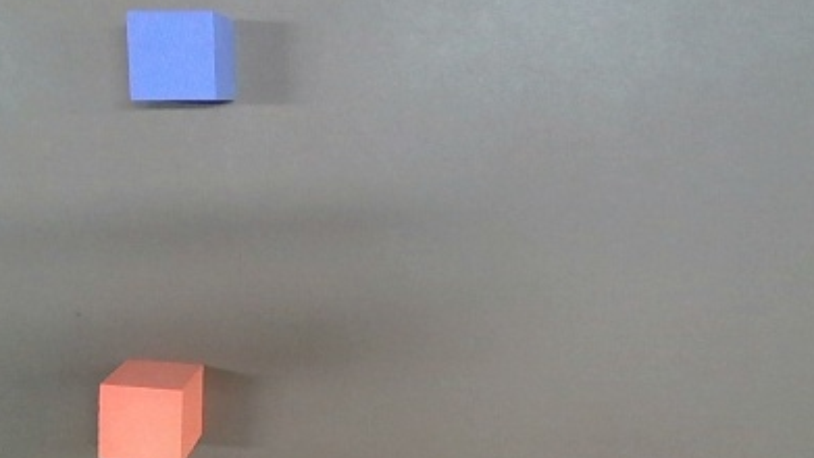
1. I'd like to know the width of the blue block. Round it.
Approximately 7 centimeters.
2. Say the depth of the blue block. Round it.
Approximately 55 centimeters.
